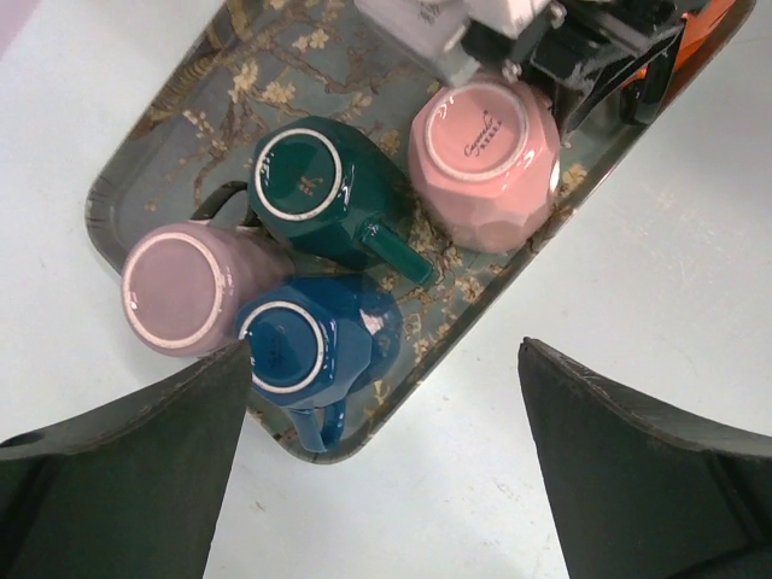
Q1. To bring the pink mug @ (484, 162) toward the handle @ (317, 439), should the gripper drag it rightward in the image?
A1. no

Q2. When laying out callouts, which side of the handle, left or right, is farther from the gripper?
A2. left

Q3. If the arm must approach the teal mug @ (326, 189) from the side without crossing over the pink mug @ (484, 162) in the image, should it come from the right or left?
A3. left

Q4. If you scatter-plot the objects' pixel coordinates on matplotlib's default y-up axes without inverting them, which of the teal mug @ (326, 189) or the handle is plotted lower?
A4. the teal mug

